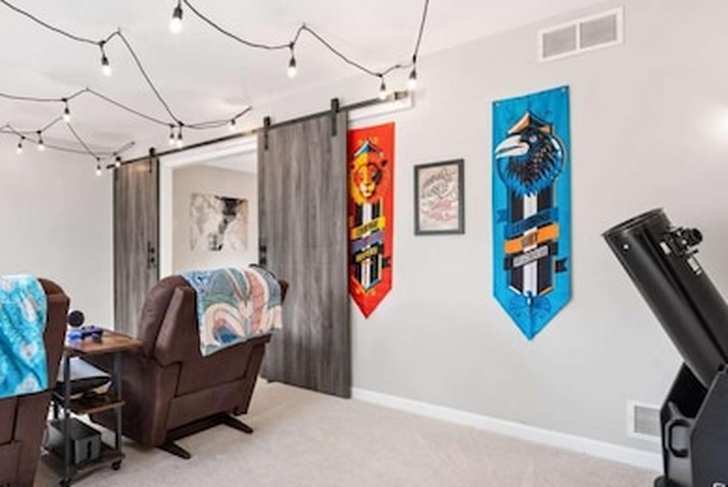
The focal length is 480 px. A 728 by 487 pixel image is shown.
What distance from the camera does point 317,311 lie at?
3.84 meters

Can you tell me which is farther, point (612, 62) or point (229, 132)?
point (229, 132)

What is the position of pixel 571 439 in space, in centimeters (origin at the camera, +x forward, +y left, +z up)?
(296, -115, -114)

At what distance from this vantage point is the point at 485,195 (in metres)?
3.28

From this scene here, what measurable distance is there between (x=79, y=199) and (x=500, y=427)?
199 inches

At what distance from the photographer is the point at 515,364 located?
10.3 ft

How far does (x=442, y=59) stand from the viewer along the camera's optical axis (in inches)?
137

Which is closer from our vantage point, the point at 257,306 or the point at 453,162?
the point at 257,306

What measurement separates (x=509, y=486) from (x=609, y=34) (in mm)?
2456

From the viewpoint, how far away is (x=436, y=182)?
345cm

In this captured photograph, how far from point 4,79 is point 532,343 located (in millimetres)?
4207

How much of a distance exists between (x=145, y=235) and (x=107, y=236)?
29.5 inches

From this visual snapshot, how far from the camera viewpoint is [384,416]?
10.9ft

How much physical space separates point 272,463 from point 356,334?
1429 mm

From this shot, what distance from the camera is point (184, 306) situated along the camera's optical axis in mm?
2309

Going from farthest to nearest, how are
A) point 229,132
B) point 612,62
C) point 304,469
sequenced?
point 229,132 > point 612,62 > point 304,469

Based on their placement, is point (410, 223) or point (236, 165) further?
point (236, 165)

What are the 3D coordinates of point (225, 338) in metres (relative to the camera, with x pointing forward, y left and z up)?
(2.52, 0.78, -0.53)

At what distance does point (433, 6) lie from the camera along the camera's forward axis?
9.52 ft

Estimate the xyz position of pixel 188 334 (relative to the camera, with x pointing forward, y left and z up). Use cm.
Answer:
(234, 93, -48)

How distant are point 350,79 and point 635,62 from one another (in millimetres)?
1818

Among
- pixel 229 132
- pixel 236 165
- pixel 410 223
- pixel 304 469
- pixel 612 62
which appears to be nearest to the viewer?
pixel 304 469

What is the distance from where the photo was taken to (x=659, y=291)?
2.36m
